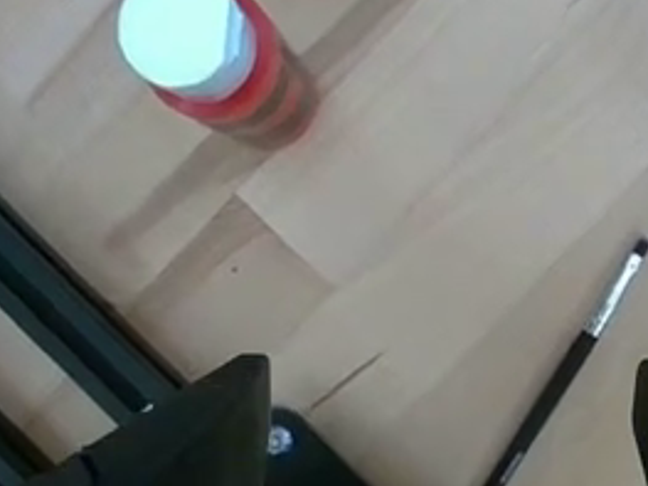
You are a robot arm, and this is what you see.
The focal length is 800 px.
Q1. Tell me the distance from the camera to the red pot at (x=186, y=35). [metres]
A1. 0.177m.

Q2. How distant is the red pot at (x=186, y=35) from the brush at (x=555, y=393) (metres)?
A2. 0.168m.

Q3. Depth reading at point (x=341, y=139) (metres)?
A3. 0.273m.

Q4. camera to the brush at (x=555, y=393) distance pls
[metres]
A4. 0.263m.

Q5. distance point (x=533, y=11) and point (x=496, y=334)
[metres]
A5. 0.109m.

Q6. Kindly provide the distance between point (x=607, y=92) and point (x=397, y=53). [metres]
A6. 0.072m.

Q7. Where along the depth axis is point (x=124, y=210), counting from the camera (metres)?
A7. 0.283m.

